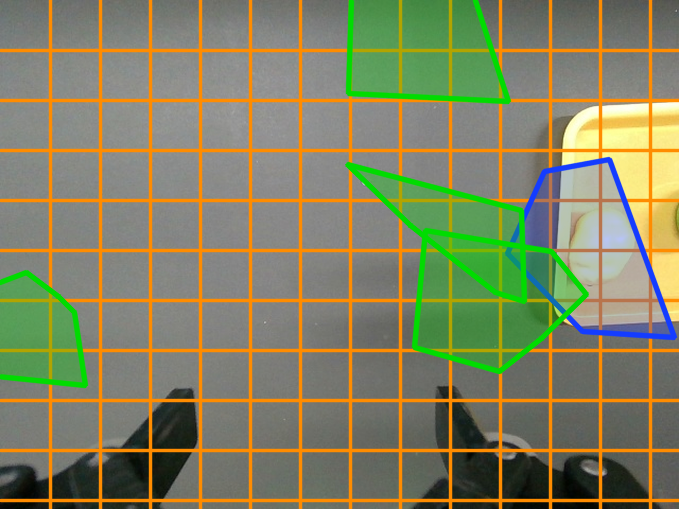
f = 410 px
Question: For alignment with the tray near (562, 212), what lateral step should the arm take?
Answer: 26.9 cm right

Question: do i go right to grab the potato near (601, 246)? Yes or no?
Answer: yes

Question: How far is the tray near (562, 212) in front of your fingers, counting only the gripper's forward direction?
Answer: 32.8 cm

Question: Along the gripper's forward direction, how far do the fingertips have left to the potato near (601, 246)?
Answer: 30.7 cm

